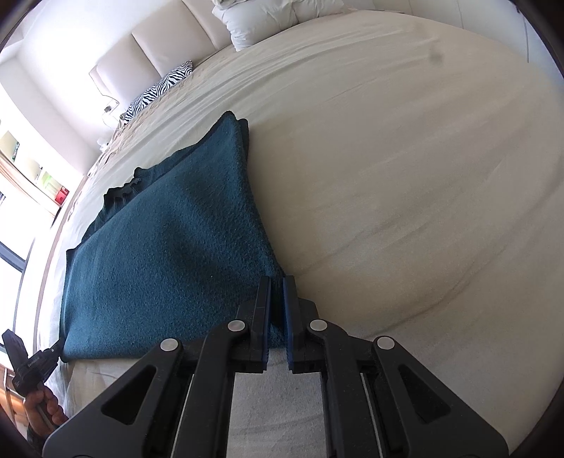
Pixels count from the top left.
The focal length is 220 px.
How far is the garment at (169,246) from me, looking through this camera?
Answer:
I'd say 17 cm.
